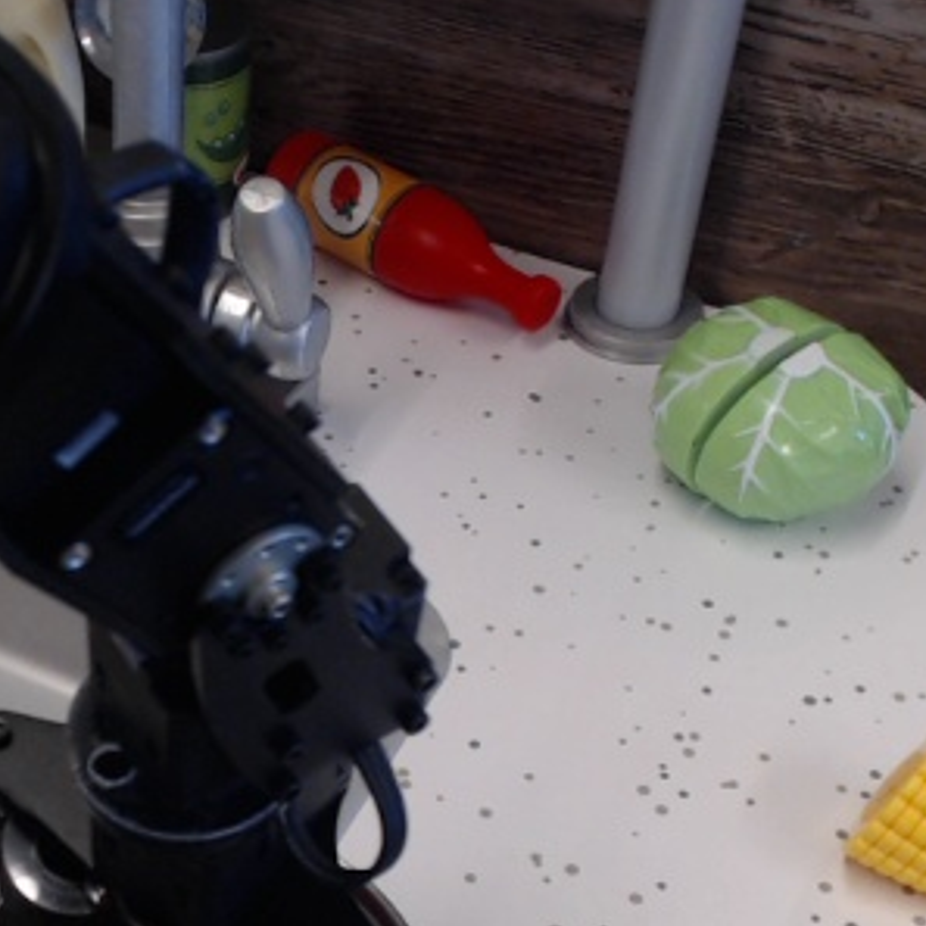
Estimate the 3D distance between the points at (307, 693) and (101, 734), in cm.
4.8
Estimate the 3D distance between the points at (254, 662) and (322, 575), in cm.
1.7
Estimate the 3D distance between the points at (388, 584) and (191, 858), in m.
0.06
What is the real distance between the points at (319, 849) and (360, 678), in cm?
7.9
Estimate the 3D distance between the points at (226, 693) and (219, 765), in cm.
3.5
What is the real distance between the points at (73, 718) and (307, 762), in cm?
4.4
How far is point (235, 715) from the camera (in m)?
0.27
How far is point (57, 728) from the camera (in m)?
0.37
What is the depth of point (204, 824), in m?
0.30
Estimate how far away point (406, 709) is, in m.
0.30
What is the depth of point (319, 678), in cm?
27.4
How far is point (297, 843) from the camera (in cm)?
35.2
